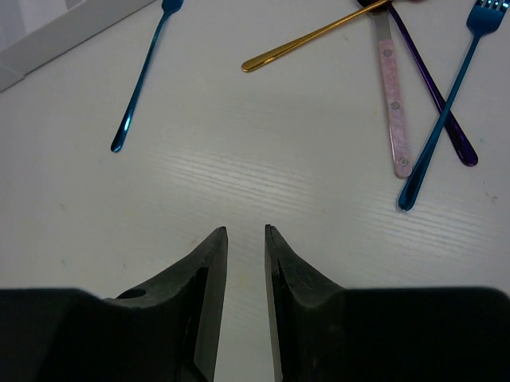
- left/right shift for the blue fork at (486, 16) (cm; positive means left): -19.0
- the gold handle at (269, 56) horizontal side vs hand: right
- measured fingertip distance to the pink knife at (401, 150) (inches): 6.4
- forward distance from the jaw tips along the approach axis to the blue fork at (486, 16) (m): 0.187
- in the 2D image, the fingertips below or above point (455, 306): above
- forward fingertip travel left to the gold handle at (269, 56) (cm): 20.5
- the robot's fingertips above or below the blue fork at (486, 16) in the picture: below
